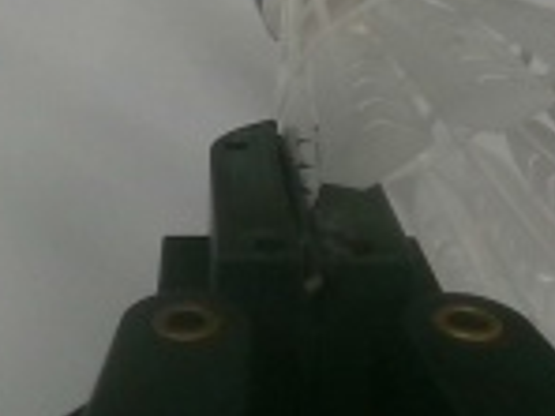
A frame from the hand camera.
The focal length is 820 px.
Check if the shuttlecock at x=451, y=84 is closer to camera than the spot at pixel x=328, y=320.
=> no
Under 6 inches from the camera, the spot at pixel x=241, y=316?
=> yes
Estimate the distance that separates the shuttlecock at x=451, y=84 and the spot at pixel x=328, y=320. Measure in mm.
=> 44 millimetres
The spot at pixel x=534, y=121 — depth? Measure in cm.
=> 11.6 centimetres
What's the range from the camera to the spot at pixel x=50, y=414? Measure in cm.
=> 18.4 centimetres
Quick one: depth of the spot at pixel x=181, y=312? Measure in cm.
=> 7.5 centimetres
